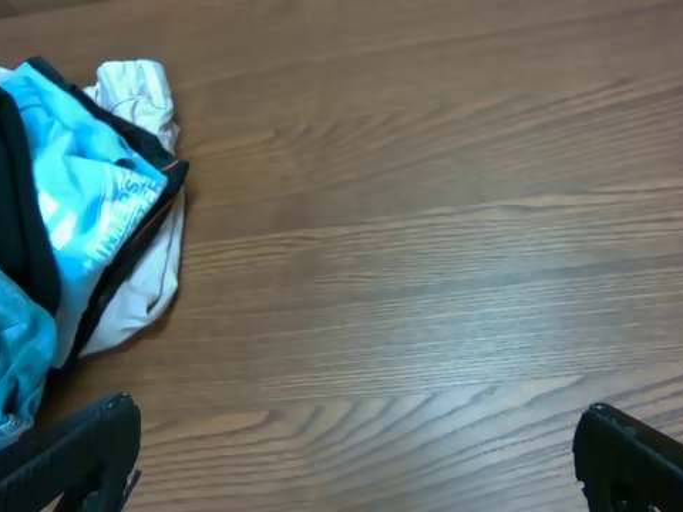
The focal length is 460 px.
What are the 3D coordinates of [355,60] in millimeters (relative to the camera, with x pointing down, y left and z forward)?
(-218, -16, 515)

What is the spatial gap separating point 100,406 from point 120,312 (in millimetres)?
332

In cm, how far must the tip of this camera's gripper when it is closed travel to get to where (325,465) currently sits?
29.3

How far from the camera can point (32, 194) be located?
1.179ft

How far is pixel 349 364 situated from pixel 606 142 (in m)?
0.320

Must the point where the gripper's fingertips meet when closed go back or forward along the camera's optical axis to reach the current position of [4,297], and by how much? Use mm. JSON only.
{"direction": "forward", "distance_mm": 188}

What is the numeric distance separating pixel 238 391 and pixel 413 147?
0.922ft

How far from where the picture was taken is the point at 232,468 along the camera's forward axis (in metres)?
0.367

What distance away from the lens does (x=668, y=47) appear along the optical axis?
46.2cm

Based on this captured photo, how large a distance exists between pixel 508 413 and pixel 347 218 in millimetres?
218

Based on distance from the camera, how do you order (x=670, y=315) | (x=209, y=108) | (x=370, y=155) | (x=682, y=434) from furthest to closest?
1. (x=209, y=108)
2. (x=370, y=155)
3. (x=670, y=315)
4. (x=682, y=434)

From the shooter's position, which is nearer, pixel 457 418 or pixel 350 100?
pixel 457 418

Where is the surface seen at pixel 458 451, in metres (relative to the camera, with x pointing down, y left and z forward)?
(0.149, -0.090, 0.347)

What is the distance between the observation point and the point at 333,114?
1.605 ft

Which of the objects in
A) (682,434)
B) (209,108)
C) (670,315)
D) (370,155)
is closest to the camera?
(682,434)

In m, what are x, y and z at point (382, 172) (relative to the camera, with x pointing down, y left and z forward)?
(-0.082, -0.040, 0.453)

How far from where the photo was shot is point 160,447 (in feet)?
1.251

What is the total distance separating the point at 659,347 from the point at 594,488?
1.104 ft

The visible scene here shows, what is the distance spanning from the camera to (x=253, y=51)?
21.32 inches

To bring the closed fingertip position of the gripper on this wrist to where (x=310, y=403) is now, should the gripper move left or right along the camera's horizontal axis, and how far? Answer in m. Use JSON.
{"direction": "left", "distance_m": 0.028}

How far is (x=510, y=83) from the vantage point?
0.472 m

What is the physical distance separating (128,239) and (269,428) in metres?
0.193

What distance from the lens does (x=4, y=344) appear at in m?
0.277

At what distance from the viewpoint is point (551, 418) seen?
0.345 metres

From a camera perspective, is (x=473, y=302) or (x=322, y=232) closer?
(x=473, y=302)

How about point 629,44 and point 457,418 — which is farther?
point 629,44

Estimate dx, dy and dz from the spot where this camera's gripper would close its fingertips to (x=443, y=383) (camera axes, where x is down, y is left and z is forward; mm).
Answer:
(68, -79, 272)
